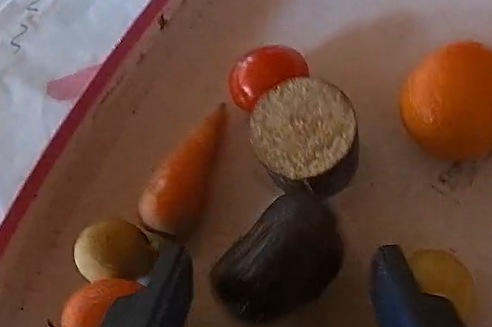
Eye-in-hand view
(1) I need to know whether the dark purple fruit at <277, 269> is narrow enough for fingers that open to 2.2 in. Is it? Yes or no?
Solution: Yes.
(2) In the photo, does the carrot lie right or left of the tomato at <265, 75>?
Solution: left
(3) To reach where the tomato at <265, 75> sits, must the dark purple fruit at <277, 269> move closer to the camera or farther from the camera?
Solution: farther
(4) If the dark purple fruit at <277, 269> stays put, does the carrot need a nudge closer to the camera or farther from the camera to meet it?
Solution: closer
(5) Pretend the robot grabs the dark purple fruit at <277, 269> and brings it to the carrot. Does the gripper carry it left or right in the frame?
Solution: left
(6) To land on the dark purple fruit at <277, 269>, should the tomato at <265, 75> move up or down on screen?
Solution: down
